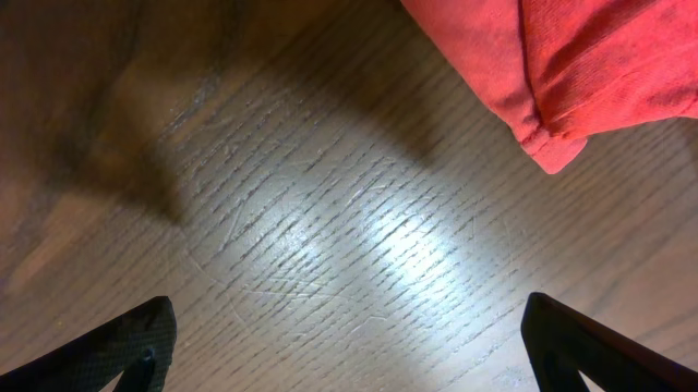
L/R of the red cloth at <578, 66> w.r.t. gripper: Right.
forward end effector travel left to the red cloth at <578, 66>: 2.9 centimeters.
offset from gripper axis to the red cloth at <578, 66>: Right: 6.3 centimeters, then up: 6.3 centimeters.
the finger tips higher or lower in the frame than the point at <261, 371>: Higher.
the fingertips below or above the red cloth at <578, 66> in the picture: Below.
